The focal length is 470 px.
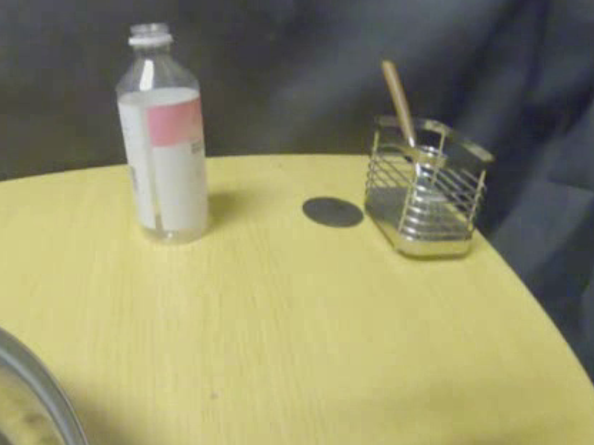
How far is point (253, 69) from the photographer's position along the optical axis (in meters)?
0.457

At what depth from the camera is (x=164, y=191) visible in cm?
32.9

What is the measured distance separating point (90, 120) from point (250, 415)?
0.386 metres

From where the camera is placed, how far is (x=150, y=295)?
290 mm

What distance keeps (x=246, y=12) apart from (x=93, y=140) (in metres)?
0.229

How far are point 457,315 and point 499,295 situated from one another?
5.6 centimetres

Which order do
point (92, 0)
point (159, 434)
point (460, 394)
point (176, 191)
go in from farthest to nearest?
point (92, 0) > point (176, 191) > point (460, 394) > point (159, 434)

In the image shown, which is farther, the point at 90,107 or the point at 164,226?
the point at 90,107

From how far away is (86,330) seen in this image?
9.98 inches

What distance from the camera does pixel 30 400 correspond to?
135 mm

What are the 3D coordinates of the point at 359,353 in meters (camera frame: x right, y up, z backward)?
(0.040, -0.086, -0.265)

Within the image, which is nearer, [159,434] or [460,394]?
[159,434]

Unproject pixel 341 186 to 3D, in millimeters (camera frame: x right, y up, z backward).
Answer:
(47, 43, -466)

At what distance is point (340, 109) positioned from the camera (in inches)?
19.87

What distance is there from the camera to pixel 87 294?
0.285 meters

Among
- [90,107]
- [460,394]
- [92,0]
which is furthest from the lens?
[90,107]

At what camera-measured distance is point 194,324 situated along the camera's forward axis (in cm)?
27.0

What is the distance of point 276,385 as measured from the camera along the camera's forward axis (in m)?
0.234

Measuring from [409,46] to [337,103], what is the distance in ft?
0.390

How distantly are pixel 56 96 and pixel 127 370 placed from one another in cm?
35.0

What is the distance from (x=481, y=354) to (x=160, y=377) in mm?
208

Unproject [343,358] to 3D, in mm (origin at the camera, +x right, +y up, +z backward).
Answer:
(30, -88, -259)

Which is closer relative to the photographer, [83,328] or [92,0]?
[83,328]
